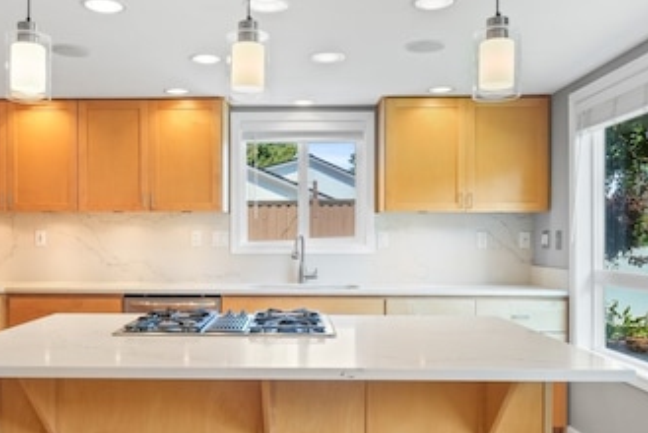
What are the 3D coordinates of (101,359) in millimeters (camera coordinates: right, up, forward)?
(-564, -362, 1616)

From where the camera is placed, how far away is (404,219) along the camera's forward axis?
4.59m

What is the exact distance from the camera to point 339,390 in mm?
1984

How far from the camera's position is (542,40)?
10.3ft

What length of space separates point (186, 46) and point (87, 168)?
144cm

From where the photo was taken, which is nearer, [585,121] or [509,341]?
[509,341]

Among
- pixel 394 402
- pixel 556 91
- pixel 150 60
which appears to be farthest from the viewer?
pixel 556 91

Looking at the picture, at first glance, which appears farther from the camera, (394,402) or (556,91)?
(556,91)

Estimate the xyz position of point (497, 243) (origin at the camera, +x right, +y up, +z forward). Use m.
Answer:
(1.18, -0.19, 4.59)

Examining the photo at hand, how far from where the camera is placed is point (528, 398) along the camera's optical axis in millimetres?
2005

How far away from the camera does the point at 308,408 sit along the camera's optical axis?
198 cm

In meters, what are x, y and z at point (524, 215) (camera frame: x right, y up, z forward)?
(1.36, 0.00, 4.58)

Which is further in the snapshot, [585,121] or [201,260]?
[201,260]

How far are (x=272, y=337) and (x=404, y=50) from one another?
183 cm

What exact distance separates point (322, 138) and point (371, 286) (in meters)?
1.08

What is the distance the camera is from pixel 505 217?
4.57 m

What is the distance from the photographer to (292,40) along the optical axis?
10.2ft

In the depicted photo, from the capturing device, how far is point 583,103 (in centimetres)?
376

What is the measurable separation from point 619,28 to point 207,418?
7.88 ft

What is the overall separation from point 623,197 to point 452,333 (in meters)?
1.82

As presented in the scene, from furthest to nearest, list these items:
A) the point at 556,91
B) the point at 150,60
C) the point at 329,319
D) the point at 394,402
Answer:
the point at 556,91 → the point at 150,60 → the point at 329,319 → the point at 394,402

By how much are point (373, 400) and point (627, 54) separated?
2.31 m

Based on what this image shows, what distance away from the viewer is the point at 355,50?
329 cm
